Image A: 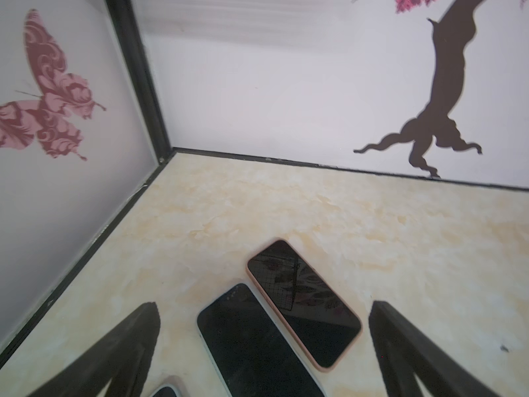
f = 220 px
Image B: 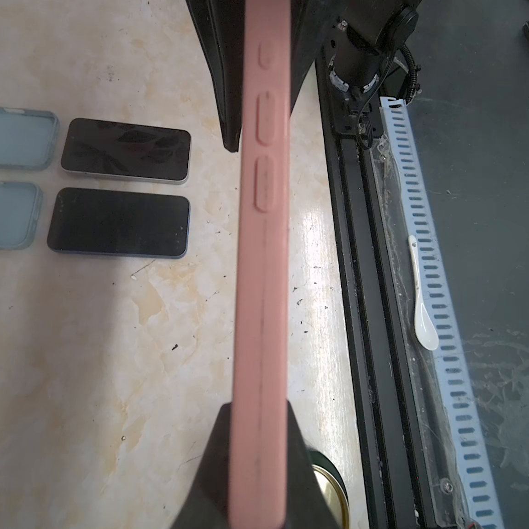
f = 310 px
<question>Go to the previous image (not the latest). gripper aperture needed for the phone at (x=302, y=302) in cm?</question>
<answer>Approximately 6.8 centimetres.</answer>
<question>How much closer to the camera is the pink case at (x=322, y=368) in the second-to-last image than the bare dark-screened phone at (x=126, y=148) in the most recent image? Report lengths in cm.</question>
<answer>15.3 centimetres.</answer>
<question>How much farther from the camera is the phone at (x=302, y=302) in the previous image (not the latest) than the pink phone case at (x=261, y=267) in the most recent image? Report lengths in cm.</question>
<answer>20.8 centimetres.</answer>
